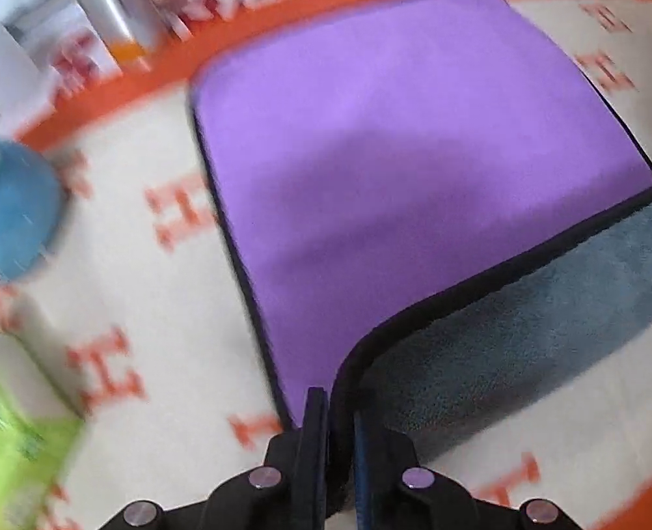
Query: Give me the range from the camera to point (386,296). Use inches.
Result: 8.0 inches
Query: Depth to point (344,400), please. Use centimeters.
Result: 10.9 centimeters
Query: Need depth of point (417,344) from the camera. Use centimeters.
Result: 14.7 centimeters
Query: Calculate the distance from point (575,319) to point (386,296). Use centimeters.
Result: 9.6 centimeters
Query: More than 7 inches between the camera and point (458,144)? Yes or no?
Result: Yes
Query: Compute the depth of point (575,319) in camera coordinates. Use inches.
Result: 6.1 inches
